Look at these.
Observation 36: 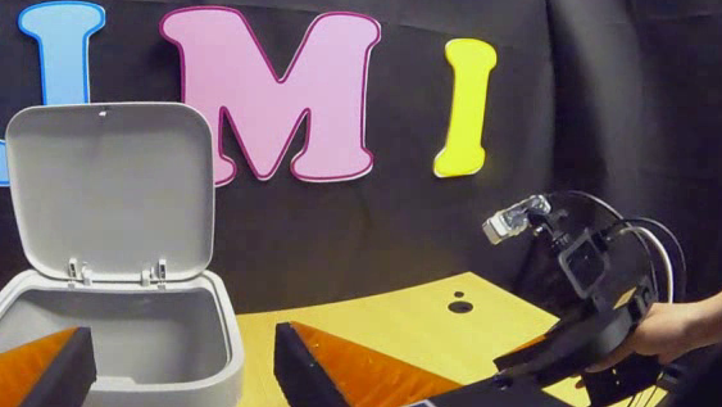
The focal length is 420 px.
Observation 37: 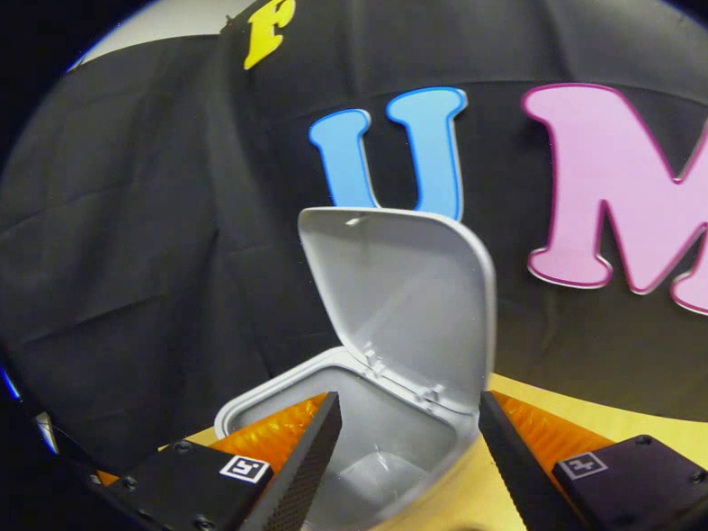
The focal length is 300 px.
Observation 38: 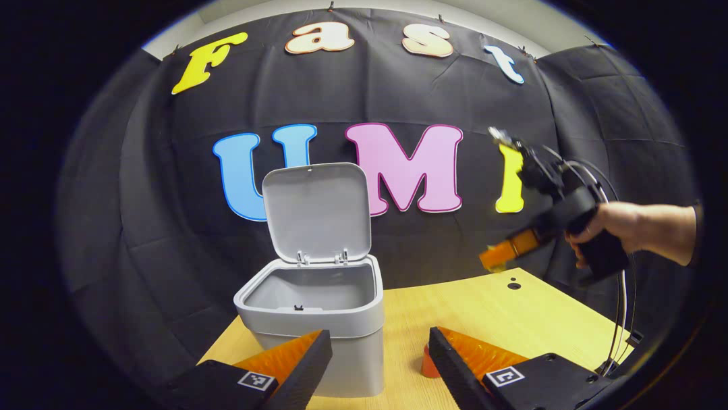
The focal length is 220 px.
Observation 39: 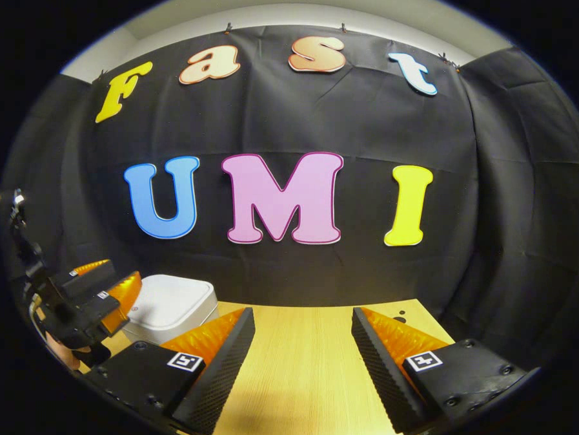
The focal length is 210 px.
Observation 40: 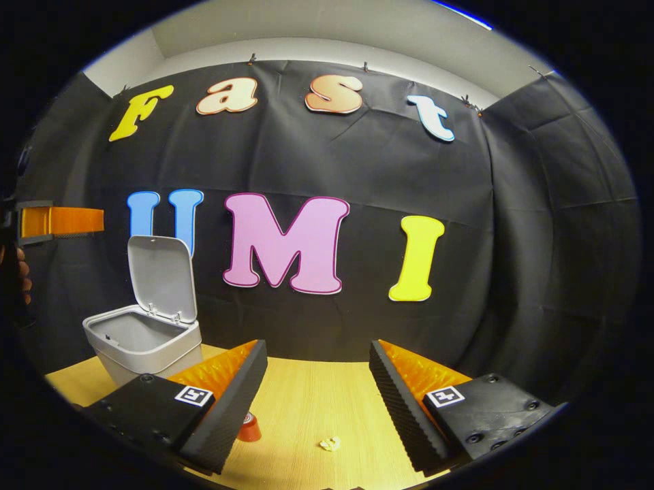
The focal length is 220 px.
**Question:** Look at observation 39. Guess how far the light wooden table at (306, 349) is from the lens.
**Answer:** roughly 499 millimeters

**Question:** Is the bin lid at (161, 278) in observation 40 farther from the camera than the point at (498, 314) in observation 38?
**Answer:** no

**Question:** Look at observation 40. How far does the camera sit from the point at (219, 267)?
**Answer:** roughly 623 millimeters

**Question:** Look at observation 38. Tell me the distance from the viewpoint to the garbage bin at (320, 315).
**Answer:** roughly 204 millimeters

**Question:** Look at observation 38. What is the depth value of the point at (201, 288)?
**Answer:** roughly 682 millimeters

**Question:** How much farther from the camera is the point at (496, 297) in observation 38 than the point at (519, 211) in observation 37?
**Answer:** 232 millimeters

